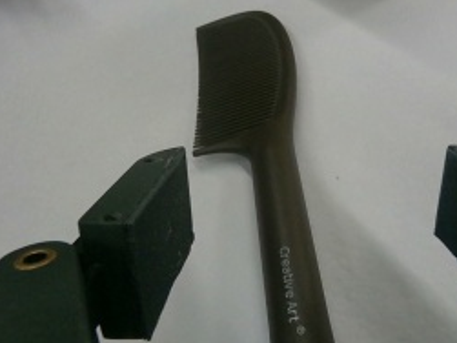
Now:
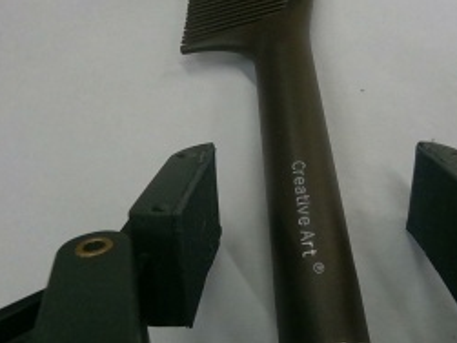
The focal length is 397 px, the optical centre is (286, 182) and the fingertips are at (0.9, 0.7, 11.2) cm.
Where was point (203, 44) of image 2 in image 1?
[210, 148]
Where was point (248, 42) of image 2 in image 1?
[245, 146]
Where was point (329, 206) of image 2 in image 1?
[309, 282]
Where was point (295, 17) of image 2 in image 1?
[281, 124]
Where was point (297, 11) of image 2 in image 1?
[282, 119]
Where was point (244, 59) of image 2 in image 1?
[243, 158]
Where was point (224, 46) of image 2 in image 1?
[227, 149]
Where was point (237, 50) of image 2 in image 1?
[237, 151]
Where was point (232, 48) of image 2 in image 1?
[232, 150]
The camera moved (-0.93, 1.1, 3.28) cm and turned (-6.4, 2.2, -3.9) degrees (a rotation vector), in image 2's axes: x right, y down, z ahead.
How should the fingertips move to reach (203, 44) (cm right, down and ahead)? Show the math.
Match in image 1: (210, 148)
Lens distortion: small
With the camera's turn undone = (210, 148) rotated by (6.4, -2.2, 3.9) degrees = (197, 96)
Disparity in y = 96 - 44 = 52 px
Pixels from centre = 96 - 182 = -86 px
Depth = (focal length * move down - pixels from centre * move ahead) / disparity = (397 * 1.1 - (-86) * 3.28) / 52 = (436.7 - (-282.08)) / 52 = 718.78 / 52 = 13.8 cm
Right of the camera = (x - centre x) * depth / focal length = (203 - 286) * 13.8 / 397 = -2.9 cm
Down from the camera = (y - centre y) * depth / focal length = (44 - 182) * 13.8 / 397 = -4.8 cm
From the fingertips = (right, down, depth) - fingertips = (-2.9, -4.8, 13.8) - (0.9, 0.7, 11.2) = (-3.8, -5.5, 2.6) cm
Would closing now pinch that exact spot? no
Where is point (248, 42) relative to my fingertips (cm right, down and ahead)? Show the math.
Match in image 1: (245, 146)
Lens distortion: small
With the camera's turn undone = (245, 146) rotated by (6.4, -2.2, 3.9) degrees = (233, 97)
Disparity in y = 97 - 42 = 55 px
Pixels from centre = 97 - 182 = -85 px
Depth = (focal length * move down - pixels from centre * move ahead) / disparity = (397 * 1.1 - (-85) * 3.28) / 55 = (436.7 - (-278.8)) / 55 = 715.5 / 55 = 13.0 cm
Right of the camera = (x - centre x) * depth / focal length = (248 - 286) * 13.0 / 397 = -1.2 cm
Down from the camera = (y - centre y) * depth / focal length = (42 - 182) * 13.0 / 397 = -4.6 cm
From the fingertips = (right, down, depth) - fingertips = (-1.2, -4.6, 13.0) - (0.9, 0.7, 11.2) = (-2.1, -5.3, 1.8) cm
Would closing now pinch that exact spot? no
